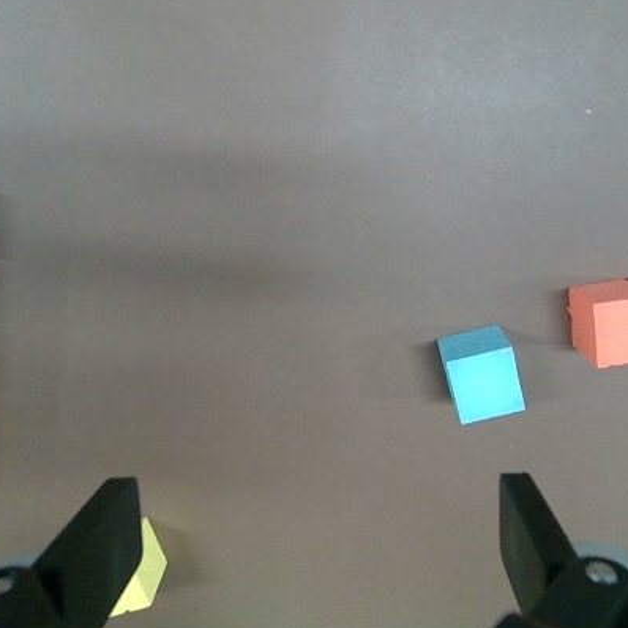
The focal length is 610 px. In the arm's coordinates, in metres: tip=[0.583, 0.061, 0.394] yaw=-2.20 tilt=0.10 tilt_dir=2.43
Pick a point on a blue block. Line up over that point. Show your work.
Blue block: at (478, 360)
Spot straight below the gripper: (349, 232)
Offset right in the image ~ 0.110 m
Offset up in the image ~ -0.102 m
Image right, in the arm's axes = (cos(yaw), sin(yaw)) = (cos(-2.20), sin(-2.20)) = (-0.589, -0.808)
Image up, in the arm's axes = (-sin(yaw), cos(yaw)) = (0.808, -0.589)
Move = offset right * image right + offset up * image up = 0.110 * (-0.589, -0.808) + (-0.102) * (0.808, -0.589) = (-0.147, -0.029) m
New position = tip + move = (0.583, 0.061) + (-0.147, -0.029) = (0.436, 0.032) m
Length of the move = sqrt((-0.147)**2 + (-0.029)**2) = 0.150 m
Lined up before moving (within 0.02 m)? 0.150 >= 0.02, so no
